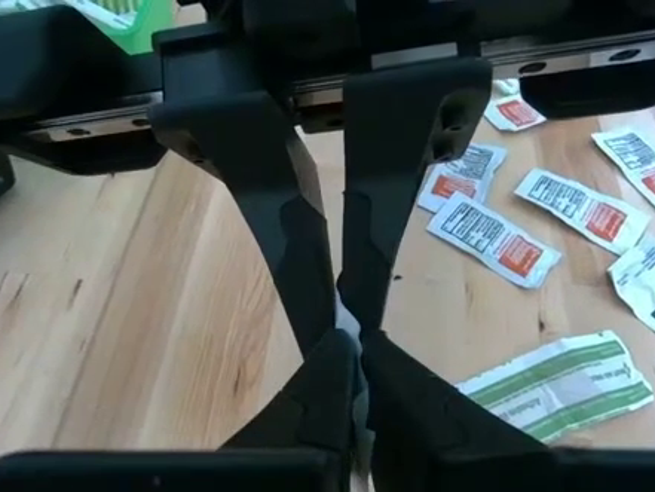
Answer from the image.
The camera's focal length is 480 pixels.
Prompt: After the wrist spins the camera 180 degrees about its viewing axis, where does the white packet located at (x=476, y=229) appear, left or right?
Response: left

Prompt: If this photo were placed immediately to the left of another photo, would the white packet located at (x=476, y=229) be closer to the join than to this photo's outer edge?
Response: yes

